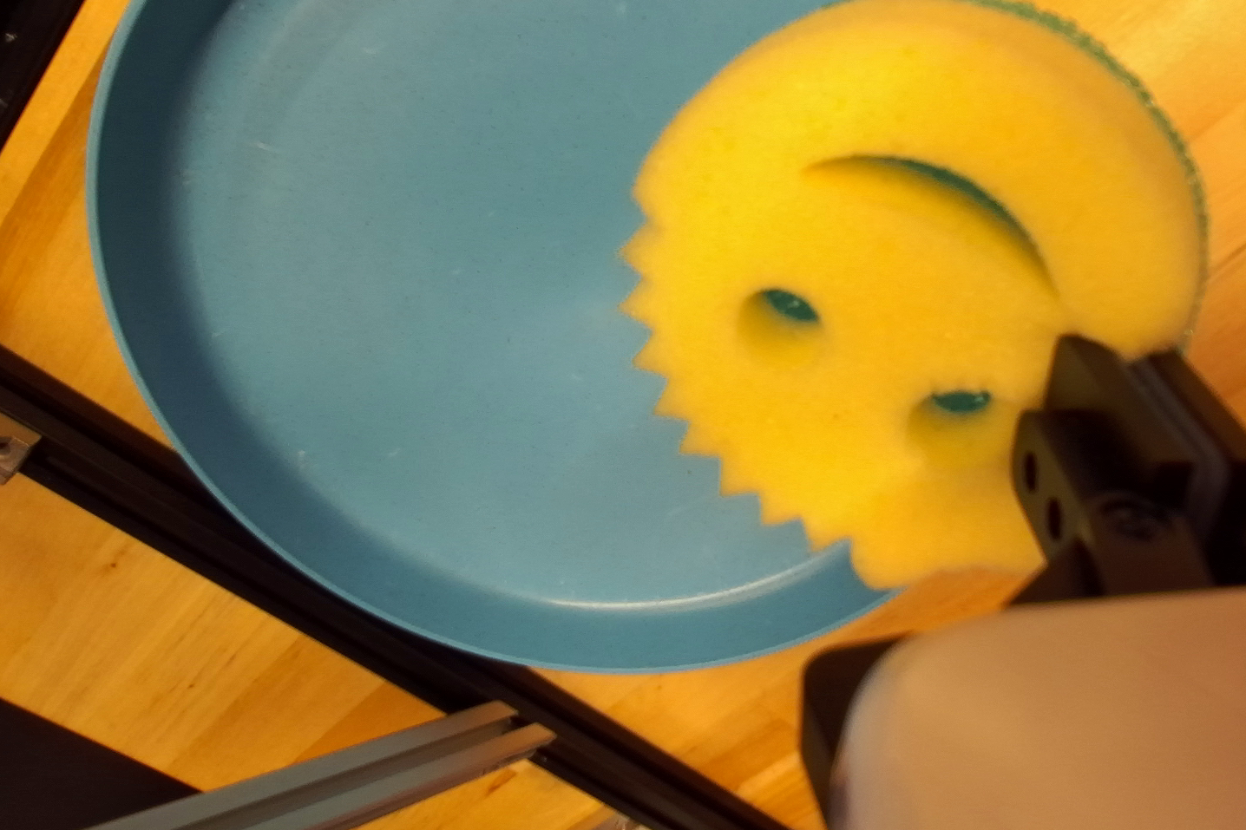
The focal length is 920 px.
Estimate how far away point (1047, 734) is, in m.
0.068
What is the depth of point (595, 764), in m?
0.353
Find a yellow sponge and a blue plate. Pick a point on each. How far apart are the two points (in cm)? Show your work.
Yellow sponge: at (849, 243), depth ≈ 13.9 cm
Blue plate: at (398, 305), depth ≈ 26.1 cm
Difference in the image plane ≈ 11.3 cm
Depth difference = 26.1 - 13.9 = 12.2 cm
Total distance = sqrt(difference in the image plane^2 + depth difference^2) = sqrt(11.3^2 + 12.2^2) = 16.6 cm
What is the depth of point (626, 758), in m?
0.359
